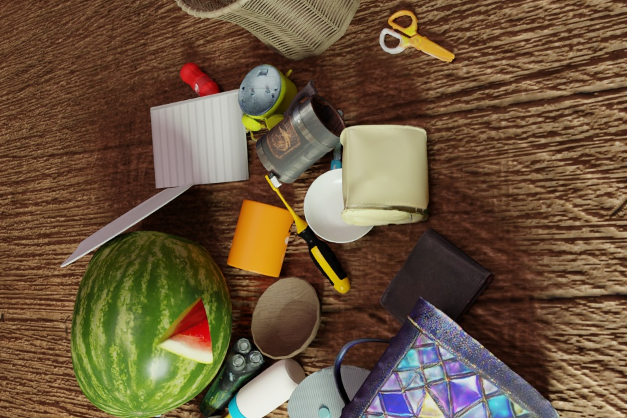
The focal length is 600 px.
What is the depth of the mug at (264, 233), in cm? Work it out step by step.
Opposite edges: (269, 204), (251, 272)
Physical size across the line of sight ≈ 10.3 cm
Size in the image = √((269 - 251)² + (272 - 204)²) = 70 px
Distance = focal length × physical size / size in the image = 600 × 10.3 / 70 = 88.3 cm
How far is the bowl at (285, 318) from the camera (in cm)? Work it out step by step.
Opposite edges: (286, 277), (286, 358)
Physical size across the line of sight ≈ 11.3 cm
Size in the image = 358 - 277 = 81 px
Distance = focal length × physical size / size in the image = 600 × 11.3 / 81 = 83.7 cm
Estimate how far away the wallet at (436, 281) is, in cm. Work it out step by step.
Opposite edges: (458, 248), (401, 323)
Physical size across the line of sight ≈ 11.5 cm
Size in the image = √((458 - 401)² + (323 - 248)²) = 94 px
Distance = focal length × physical size / size in the image = 600 × 11.5 / 94 = 73.4 cm
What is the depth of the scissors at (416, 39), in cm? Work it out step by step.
Opposite edges: (398, 11), (448, 62)
Physical size across the line of sight ≈ 9.8 cm
Size in the image = √((448 - 398)² + (62 - 11)²) = 71 px
Distance = focal length × physical size / size in the image = 600 × 9.8 / 71 = 82.8 cm
